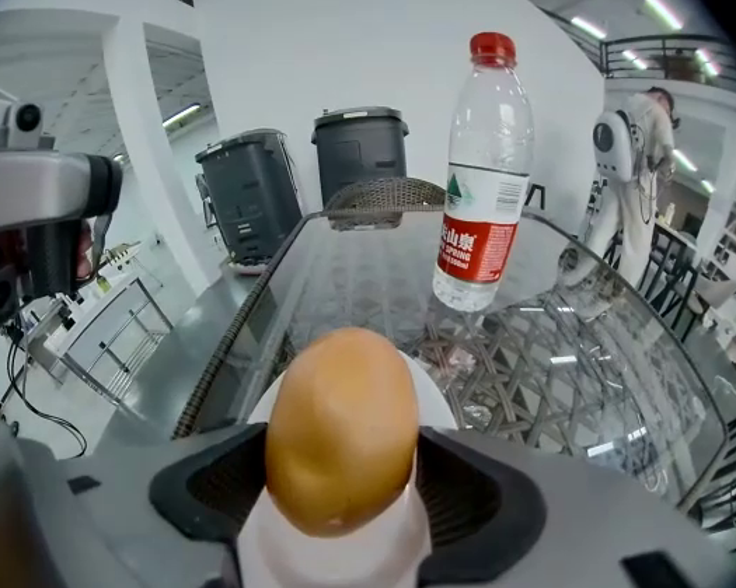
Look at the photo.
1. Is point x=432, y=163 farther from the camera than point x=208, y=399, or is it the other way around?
Point x=432, y=163.
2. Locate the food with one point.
x=339, y=431
